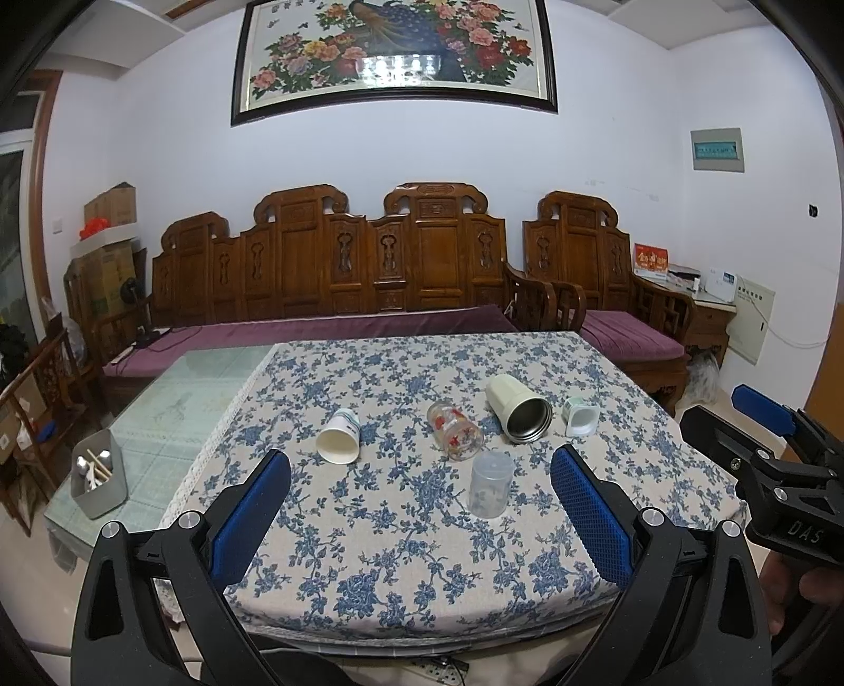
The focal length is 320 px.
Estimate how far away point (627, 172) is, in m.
1.422
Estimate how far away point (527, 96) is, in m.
1.256
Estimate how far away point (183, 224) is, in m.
1.408
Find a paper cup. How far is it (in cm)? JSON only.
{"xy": [338, 436], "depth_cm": 48.6}
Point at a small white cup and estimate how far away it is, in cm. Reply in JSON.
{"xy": [580, 416], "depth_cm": 53.6}
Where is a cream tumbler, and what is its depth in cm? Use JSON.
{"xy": [520, 408], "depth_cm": 55.6}
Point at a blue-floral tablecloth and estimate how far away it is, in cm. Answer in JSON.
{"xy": [422, 533], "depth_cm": 38.1}
